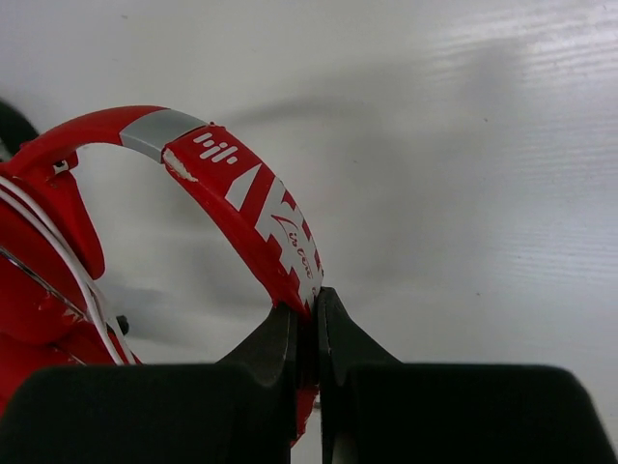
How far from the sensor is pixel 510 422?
0.031 meters

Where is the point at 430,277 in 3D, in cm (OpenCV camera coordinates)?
(8.6, 3.1, 28.5)

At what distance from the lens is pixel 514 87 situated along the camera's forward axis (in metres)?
0.219

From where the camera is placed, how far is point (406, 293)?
0.976 ft

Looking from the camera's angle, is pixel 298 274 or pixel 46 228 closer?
pixel 298 274

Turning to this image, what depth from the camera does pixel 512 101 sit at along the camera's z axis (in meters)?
0.222

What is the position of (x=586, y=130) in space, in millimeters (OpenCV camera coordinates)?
(154, -60, 213)

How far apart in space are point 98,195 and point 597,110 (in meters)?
0.426

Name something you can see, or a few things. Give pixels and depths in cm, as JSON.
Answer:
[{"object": "red headband", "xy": [253, 215], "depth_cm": 10.3}, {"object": "earcup", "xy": [34, 300], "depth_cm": 16.0}]

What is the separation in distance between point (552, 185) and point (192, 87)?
26.8 cm

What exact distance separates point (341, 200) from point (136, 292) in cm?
27.8

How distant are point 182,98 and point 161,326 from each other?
0.258 metres

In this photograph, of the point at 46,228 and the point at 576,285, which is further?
the point at 576,285

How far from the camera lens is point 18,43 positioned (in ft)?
1.167

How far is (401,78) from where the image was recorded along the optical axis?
241 millimetres

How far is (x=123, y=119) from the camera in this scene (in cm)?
11.0

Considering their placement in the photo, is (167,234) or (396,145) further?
(167,234)

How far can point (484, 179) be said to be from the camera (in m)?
0.244
